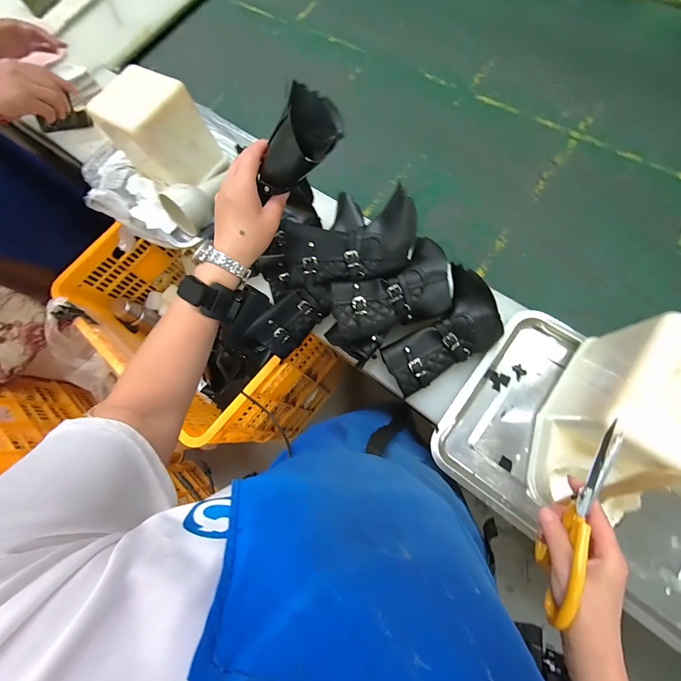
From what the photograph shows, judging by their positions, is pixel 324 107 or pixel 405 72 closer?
pixel 324 107

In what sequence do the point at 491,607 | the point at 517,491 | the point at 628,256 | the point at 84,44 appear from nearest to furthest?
the point at 491,607, the point at 517,491, the point at 628,256, the point at 84,44

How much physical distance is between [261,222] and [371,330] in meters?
0.23

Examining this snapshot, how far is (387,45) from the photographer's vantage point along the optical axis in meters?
0.84

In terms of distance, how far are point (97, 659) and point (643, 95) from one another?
1.15 metres

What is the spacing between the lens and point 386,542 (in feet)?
0.63

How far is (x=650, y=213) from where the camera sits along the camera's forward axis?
597 mm

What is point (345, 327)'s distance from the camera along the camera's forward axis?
477 mm

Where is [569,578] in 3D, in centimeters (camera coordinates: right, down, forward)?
(19.9, 20.7, 27.8)

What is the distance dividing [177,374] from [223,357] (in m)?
0.60

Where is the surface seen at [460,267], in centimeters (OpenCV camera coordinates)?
(18.3, -11.1, 49.0)

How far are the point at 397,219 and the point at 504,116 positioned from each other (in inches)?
18.88

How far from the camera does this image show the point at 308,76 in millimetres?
844

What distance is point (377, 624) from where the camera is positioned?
146 mm

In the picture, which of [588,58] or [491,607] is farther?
[588,58]

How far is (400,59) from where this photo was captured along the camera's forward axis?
81.8 centimetres

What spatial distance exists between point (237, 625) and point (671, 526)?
58.9 cm

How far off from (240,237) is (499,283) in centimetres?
48.2

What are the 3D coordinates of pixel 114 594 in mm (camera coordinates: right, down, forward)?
(-93, 104, 131)

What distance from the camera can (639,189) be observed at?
61.6 centimetres

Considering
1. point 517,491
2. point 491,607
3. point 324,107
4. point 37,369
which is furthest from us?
point 37,369

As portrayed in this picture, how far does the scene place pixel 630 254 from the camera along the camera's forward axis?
0.57 meters

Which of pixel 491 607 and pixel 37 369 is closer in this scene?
pixel 491 607
